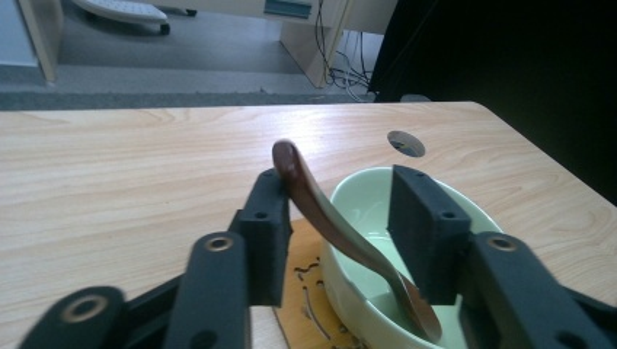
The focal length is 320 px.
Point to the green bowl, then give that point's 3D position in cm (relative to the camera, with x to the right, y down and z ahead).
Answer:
(364,218), at (4.0, 3.2, 22.9)

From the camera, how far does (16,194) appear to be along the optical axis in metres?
0.204

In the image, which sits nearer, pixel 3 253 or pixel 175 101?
pixel 3 253

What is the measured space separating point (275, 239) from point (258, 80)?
1588 millimetres

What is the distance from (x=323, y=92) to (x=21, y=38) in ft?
3.955

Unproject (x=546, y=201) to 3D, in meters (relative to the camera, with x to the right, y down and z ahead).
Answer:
(0.283, 0.032, 0.374)

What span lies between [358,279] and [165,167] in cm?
17.3

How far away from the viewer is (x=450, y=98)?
145.8 cm

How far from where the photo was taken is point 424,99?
5.315 feet

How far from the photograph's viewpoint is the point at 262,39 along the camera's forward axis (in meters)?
1.934

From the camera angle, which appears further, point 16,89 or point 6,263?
point 16,89

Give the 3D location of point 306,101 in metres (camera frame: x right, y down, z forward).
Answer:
(-0.015, -0.362, 1.559)

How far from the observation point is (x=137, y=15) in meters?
1.509

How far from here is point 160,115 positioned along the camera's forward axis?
29.7 centimetres

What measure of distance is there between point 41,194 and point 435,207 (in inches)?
9.71

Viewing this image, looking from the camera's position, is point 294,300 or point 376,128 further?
point 376,128

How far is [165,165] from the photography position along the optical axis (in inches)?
10.03

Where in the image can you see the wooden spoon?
(342, 234)

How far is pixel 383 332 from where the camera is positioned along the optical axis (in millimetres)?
134
